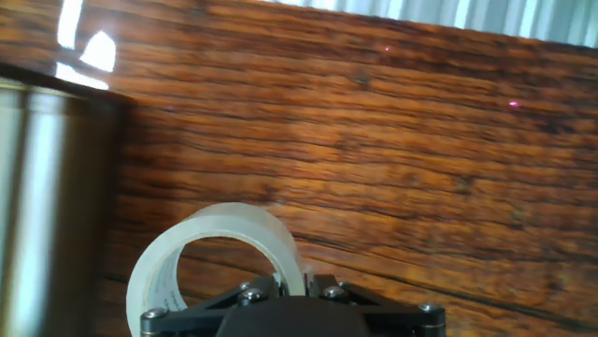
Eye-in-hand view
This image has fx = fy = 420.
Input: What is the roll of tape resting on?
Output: On the wood-grain surface
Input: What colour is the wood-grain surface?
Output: The wood-grain surface is reddish brown with dark streaks.
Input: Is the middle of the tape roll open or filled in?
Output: The middle of the tape roll is open, so the wood shows through it.
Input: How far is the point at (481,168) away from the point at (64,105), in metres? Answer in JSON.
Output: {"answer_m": 0.489}
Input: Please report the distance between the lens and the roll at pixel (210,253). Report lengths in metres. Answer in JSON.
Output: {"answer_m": 0.513}
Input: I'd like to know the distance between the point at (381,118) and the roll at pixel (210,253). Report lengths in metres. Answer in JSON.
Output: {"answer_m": 0.264}
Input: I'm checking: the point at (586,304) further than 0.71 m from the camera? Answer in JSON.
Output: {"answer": false}
